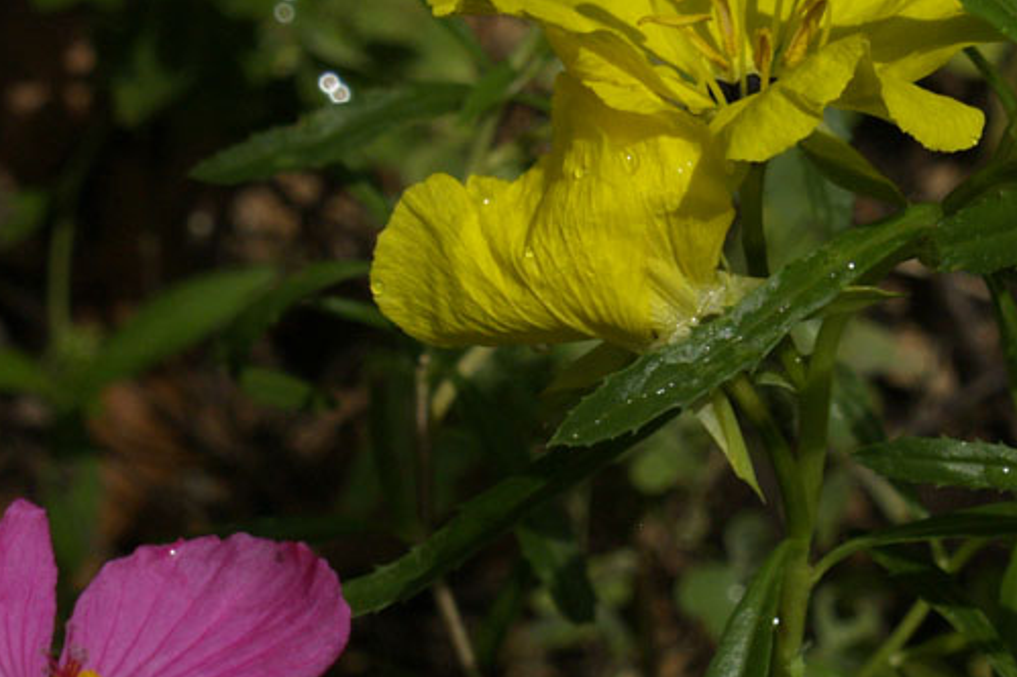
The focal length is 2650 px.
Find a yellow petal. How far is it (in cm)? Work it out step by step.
Location: (565, 237)
Edges: (373, 290), (728, 188)
Span in pixels = sqrt((728 - 373)**2 + (290 - 188)**2) = 369 px
Real span ~ 2.7 cm
Depth = focal length * real span / span in pixels = 2650 * 2.7 / 369 = 19.4 cm
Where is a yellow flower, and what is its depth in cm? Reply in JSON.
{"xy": [755, 17], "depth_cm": 21.0}
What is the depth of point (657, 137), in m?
0.195
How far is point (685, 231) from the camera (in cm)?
19.4
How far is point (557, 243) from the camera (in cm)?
19.4
